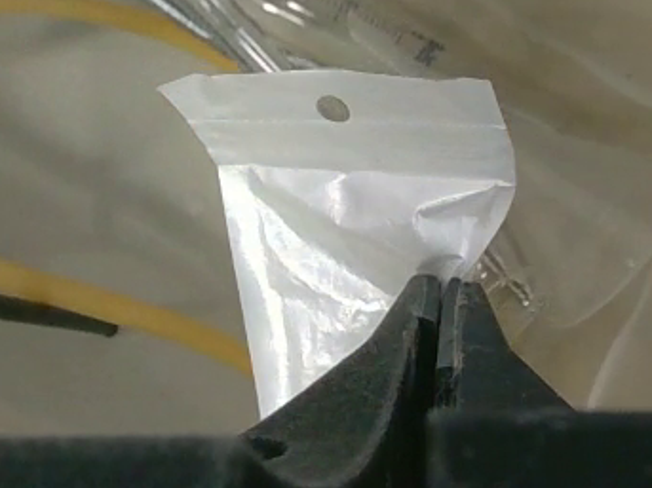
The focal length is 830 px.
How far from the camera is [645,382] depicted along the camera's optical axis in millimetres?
209

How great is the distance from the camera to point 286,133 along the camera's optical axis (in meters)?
0.15

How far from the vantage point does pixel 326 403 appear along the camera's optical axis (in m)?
0.09

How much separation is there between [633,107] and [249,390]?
0.480ft

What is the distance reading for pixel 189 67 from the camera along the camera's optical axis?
26.3 cm

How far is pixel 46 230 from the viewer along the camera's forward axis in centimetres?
26.5

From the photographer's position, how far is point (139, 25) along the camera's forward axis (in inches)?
9.74

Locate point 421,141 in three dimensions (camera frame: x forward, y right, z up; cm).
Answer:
(14.6, 1.7, 1.8)

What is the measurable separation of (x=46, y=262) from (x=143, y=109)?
0.05 m

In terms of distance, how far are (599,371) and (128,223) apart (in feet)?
0.49

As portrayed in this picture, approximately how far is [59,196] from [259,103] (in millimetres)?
134

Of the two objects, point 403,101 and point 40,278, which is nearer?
point 403,101

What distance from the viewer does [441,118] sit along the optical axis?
0.15 m

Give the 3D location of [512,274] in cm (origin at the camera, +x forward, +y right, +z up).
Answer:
(26.3, 6.1, -1.0)

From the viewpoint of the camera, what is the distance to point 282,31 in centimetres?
25.8

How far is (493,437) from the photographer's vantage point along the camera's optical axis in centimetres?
3.5

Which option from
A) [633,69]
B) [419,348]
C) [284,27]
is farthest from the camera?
[284,27]

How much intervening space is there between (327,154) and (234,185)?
19 millimetres

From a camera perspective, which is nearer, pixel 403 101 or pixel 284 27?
pixel 403 101

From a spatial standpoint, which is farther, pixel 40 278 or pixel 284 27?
pixel 284 27

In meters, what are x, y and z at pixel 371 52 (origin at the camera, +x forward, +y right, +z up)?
(0.257, 0.015, 0.060)

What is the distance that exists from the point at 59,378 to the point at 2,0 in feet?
0.36

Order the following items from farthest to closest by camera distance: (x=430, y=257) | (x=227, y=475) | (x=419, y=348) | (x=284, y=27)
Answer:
(x=284, y=27)
(x=430, y=257)
(x=419, y=348)
(x=227, y=475)
